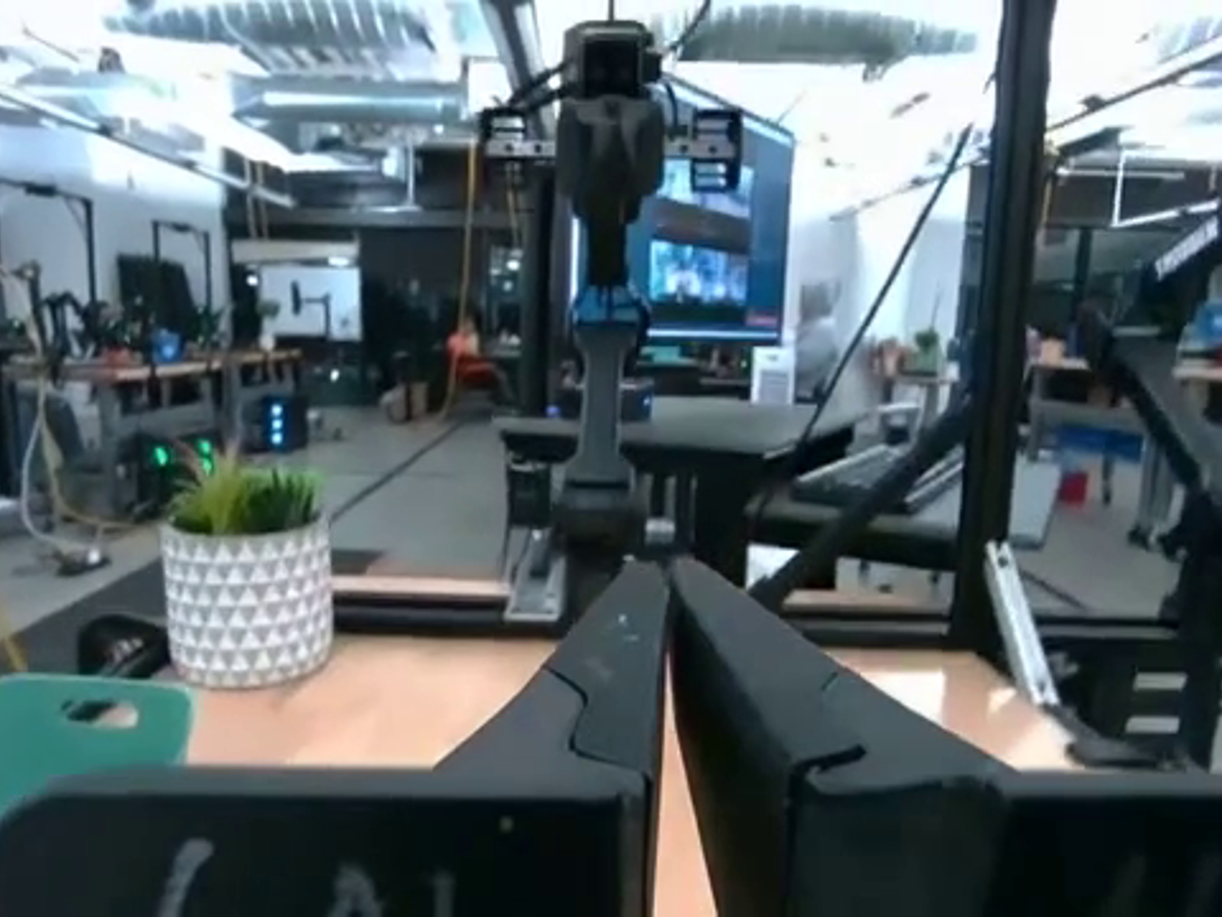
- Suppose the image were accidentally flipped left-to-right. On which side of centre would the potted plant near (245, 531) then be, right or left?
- right
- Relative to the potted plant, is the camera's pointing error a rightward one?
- yes
